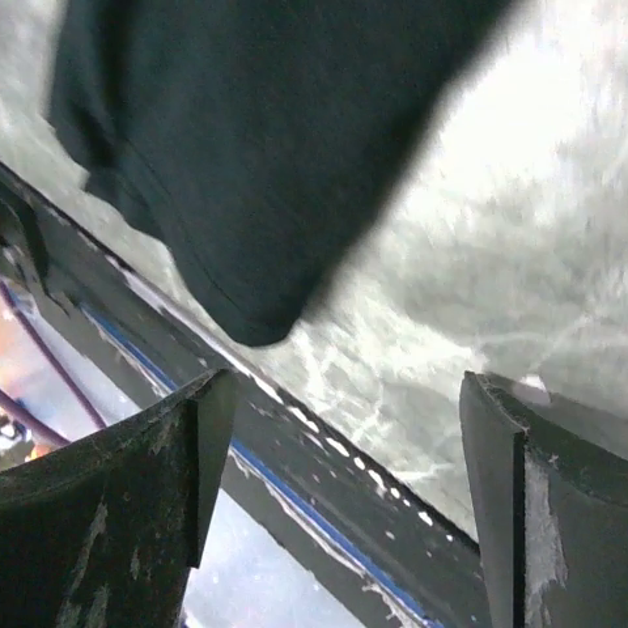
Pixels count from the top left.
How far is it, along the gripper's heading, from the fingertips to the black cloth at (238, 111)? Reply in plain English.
Only counting the approach direction, the black cloth at (238, 111) is forward of the fingertip plane by 4.7 cm.
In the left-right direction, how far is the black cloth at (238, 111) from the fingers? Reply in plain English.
In the left-right direction, the black cloth at (238, 111) is displaced from the claw by 2.7 cm to the left.
